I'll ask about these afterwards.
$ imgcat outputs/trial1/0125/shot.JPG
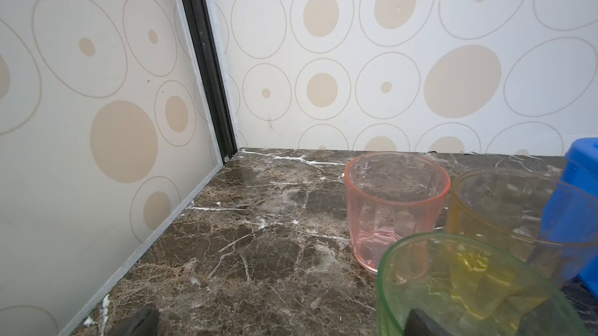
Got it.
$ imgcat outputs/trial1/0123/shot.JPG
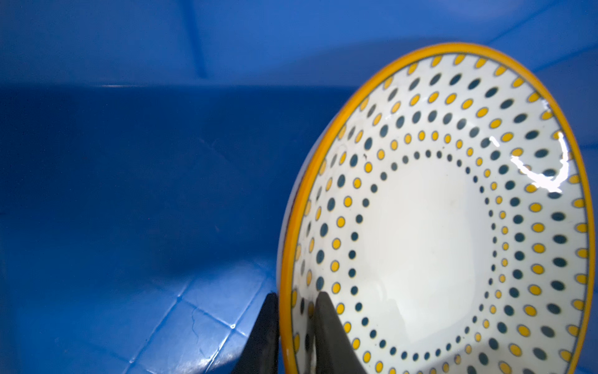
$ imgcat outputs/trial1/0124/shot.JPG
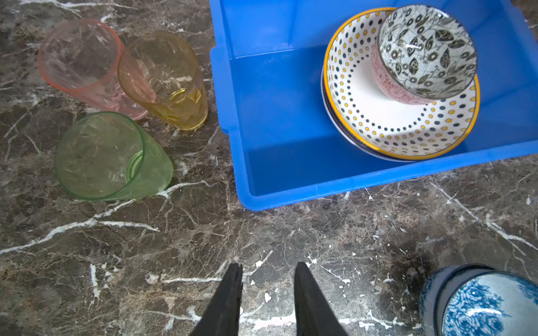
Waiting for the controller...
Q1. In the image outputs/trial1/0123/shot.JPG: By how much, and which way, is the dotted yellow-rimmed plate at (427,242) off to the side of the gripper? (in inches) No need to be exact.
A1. Around 3 inches right.

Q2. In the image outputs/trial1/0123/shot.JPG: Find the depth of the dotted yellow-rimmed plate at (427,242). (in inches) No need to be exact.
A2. I'd say 5 inches.

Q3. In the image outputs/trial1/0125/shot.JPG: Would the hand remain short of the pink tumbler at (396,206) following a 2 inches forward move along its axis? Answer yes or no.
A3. Yes

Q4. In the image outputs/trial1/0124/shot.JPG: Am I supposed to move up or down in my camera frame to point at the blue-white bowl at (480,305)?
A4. The answer is down.

